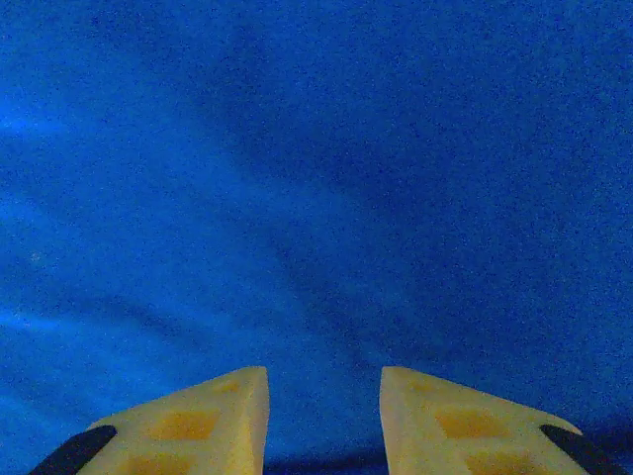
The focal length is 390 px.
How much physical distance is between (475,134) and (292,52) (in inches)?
1.80

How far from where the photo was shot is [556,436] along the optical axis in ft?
0.195

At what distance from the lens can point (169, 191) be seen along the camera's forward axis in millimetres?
114

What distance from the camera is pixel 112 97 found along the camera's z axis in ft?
0.359

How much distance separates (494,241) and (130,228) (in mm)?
107

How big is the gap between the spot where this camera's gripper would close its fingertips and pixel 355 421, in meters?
0.039

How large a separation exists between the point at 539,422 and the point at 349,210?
59 millimetres

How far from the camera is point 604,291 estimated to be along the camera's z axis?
0.087 m

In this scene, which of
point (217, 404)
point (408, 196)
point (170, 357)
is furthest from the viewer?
point (170, 357)

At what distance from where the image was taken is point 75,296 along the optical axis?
14.3 centimetres

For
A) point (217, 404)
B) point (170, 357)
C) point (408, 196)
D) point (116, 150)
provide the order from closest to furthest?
point (217, 404) → point (408, 196) → point (116, 150) → point (170, 357)

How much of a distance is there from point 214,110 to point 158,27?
0.081ft

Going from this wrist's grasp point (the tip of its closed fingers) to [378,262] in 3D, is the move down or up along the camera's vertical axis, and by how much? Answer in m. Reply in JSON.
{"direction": "up", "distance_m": 0.029}

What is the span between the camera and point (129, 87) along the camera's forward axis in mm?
107

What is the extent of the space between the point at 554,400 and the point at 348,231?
0.227 feet

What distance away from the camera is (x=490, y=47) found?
0.255 ft

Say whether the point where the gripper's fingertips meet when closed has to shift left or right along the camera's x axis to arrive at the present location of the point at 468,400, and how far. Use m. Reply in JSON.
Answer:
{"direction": "right", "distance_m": 0.027}

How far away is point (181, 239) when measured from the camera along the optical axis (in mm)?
119

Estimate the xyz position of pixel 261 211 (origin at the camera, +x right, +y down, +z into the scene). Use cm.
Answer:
(-1.6, -0.8, 10.7)

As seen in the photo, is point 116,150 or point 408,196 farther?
point 116,150

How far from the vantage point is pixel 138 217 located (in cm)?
12.1

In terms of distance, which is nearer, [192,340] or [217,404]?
[217,404]

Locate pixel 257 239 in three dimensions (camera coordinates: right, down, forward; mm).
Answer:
(-17, 0, 111)

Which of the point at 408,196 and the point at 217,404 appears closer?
the point at 217,404

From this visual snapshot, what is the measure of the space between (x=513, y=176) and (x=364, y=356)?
0.206 feet

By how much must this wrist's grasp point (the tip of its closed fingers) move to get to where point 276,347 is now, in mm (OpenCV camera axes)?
(-14, -1, 28)

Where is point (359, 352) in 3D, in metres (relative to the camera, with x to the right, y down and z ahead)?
(0.012, 0.032, 0.113)
